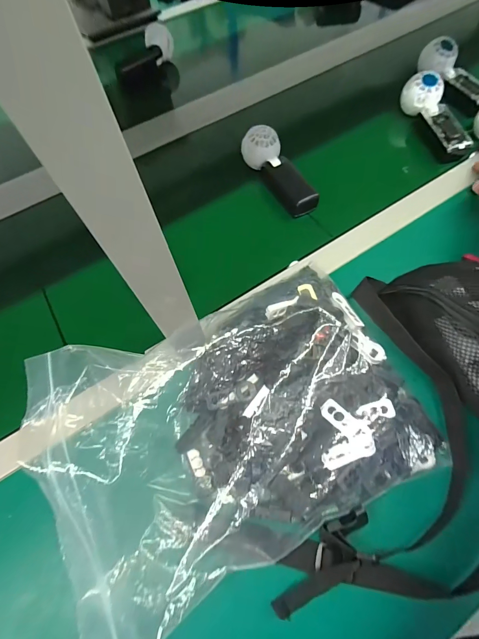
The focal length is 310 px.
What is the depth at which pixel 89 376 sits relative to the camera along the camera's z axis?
0.31 meters

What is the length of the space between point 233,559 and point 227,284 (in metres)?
0.37

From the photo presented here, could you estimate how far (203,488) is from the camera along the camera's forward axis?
324mm

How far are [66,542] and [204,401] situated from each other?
16.8cm

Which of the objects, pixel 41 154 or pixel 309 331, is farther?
pixel 309 331

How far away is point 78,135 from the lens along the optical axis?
0.448 feet

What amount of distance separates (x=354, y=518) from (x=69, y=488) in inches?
10.06

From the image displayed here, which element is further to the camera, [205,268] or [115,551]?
[205,268]

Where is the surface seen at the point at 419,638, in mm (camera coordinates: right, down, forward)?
(159, 282, 272)

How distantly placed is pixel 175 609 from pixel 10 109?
353 millimetres

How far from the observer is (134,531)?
0.961 feet

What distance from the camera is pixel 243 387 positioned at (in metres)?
0.35

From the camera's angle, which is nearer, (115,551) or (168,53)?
(115,551)

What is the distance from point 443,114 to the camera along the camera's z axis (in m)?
0.52

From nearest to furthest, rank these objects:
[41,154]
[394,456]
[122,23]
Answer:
[41,154] < [394,456] < [122,23]

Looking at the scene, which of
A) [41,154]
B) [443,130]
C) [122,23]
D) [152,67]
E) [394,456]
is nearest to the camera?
[41,154]

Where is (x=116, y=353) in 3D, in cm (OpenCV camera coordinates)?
(-12.8, 3.5, 32.0)

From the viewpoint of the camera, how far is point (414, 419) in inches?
13.02

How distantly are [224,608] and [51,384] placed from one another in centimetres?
27.8

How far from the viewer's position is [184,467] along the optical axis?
32.9cm

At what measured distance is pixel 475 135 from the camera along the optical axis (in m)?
0.54

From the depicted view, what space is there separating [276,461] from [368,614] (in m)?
0.16

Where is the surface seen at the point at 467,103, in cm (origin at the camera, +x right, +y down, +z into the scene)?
(41.6, -39.5, 56.3)
